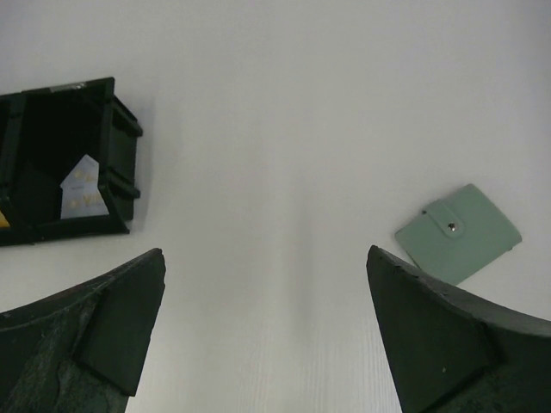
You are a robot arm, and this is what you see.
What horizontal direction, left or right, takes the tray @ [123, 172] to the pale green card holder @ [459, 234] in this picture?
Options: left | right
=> right
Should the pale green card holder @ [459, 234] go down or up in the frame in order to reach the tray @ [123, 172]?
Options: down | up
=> up
